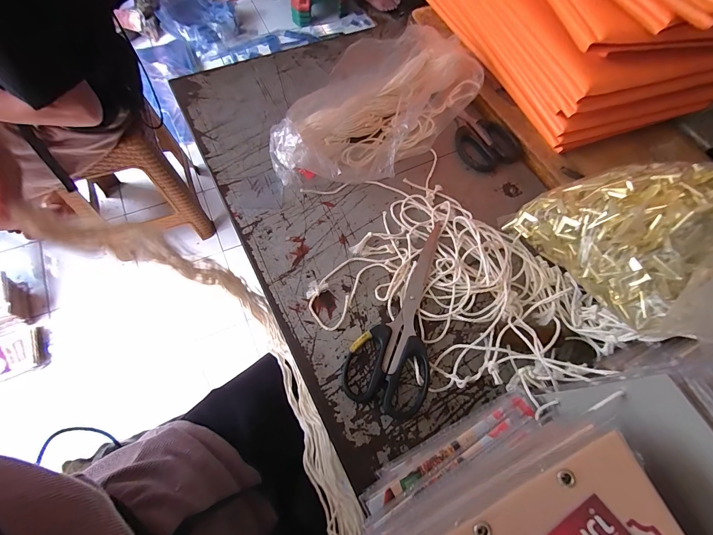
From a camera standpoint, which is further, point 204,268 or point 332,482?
point 204,268

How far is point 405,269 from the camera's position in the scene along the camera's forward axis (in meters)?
0.33

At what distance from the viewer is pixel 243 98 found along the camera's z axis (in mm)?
415

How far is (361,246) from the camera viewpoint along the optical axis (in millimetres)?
341

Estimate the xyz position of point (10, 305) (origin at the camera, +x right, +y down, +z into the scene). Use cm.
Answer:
(-107.6, 11.9, 101.7)

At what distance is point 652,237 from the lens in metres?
0.24

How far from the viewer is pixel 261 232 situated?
344 millimetres

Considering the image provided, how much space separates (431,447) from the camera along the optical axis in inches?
9.82

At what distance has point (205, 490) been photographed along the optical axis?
0.36 m

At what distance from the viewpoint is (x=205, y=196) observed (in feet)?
4.53

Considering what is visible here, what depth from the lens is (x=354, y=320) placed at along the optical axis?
1.032 feet

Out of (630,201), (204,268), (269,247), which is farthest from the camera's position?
(204,268)

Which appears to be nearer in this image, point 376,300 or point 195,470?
point 376,300

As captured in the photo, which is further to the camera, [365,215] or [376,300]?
[365,215]

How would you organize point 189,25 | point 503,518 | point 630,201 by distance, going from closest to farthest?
point 503,518
point 630,201
point 189,25

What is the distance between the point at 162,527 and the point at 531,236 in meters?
0.46

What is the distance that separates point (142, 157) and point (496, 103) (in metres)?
0.91

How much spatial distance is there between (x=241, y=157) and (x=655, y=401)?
424 millimetres

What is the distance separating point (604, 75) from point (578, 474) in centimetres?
31.9

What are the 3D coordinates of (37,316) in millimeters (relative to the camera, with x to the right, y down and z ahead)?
(-1041, 160, 1067)

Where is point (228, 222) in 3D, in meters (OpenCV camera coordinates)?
(-0.521, -0.183, 1.333)

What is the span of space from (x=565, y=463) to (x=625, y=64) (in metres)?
0.34

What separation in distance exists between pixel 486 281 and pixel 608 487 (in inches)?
7.37
